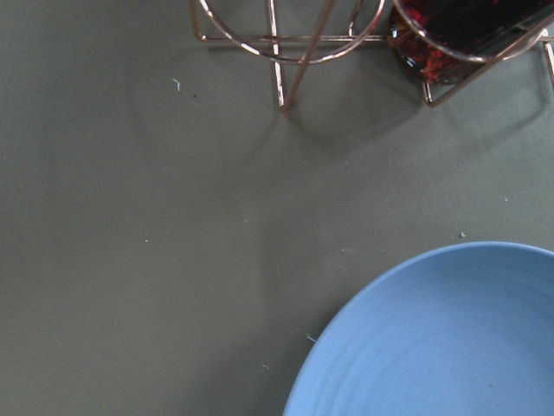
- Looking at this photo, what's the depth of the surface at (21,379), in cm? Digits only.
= 19.2
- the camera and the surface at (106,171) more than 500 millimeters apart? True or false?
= false
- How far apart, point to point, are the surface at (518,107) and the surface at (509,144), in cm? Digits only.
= 2.6
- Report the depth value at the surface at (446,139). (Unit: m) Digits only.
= 0.243
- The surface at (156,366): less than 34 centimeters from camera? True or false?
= true
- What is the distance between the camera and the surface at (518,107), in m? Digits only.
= 0.254
